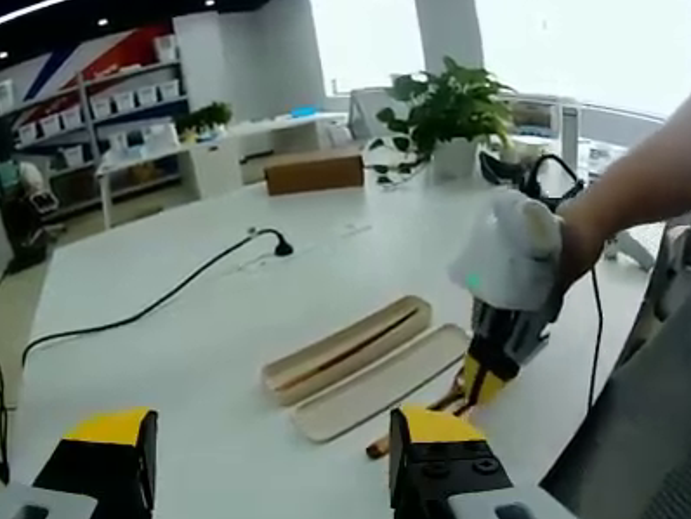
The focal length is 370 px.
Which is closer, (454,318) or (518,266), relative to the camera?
(518,266)

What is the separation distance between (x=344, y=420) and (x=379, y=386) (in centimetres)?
6.1

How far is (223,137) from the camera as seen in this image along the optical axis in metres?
2.952

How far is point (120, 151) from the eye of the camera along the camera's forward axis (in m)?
3.034

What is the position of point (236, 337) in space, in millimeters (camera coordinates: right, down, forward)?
(-151, 112, 495)

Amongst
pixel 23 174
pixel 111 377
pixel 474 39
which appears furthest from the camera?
pixel 23 174

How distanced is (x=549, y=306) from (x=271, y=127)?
3425 mm

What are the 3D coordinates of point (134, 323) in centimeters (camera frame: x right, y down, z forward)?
(-34.7, 11.2, 53.3)

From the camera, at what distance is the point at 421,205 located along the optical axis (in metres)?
0.915

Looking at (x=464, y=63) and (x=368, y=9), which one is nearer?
(x=464, y=63)

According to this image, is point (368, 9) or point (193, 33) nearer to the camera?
point (368, 9)

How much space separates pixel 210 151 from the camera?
2.928m

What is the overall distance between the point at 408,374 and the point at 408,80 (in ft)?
3.067

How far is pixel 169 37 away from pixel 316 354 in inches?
240.06

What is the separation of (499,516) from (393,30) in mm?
4121

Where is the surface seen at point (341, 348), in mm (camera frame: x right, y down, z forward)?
(-4, 109, 443)

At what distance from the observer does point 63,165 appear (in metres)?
4.164

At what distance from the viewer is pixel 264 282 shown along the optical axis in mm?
632

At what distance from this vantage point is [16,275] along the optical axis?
268.1cm

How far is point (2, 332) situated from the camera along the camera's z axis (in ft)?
5.850

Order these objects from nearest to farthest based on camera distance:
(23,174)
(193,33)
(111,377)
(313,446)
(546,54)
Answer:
(313,446)
(111,377)
(546,54)
(23,174)
(193,33)

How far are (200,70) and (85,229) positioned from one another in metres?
3.137

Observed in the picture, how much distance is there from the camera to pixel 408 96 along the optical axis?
42.47 inches
